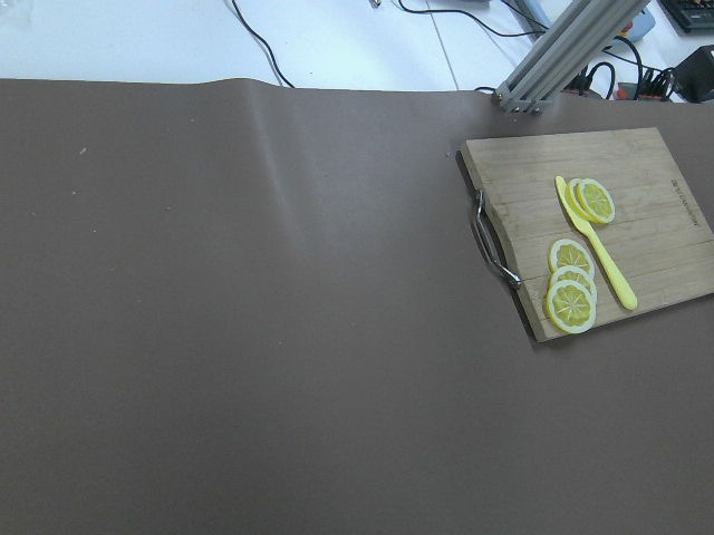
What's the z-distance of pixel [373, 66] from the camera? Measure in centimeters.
Pixel [373, 66] has a depth from the camera of 76.4 centimeters.
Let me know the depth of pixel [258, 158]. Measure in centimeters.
Pixel [258, 158] has a depth from the camera of 51.2 centimeters.
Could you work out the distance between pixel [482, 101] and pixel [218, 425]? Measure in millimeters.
A string stretched from pixel [482, 101] to pixel [218, 425] would measure 489 millimeters.
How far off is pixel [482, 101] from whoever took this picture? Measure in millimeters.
Relative to the camera, pixel [482, 101] sits at a depth of 649 millimeters.
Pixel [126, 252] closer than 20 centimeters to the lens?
No
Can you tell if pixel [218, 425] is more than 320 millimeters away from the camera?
Yes
